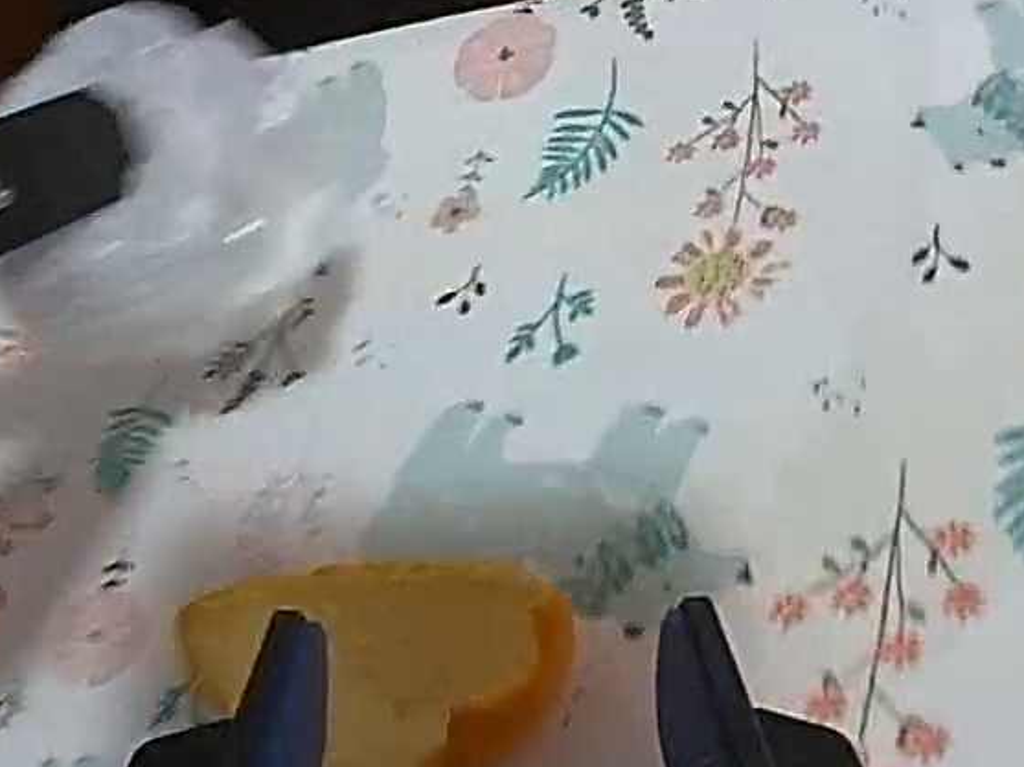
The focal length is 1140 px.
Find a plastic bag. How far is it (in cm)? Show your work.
Position in the image: (243, 192)
Opposite edges: (180, 12), (192, 352)
Apparent size = √((192 - 180)² + (352 - 12)²) = 340 px
Real size ≈ 5.4 cm
Depth = focal length × real size / apparent size = 1140 × 5.4 / 340 = 18.1 cm
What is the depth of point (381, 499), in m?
0.194
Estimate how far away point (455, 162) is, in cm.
23.3
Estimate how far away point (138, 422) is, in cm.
23.2
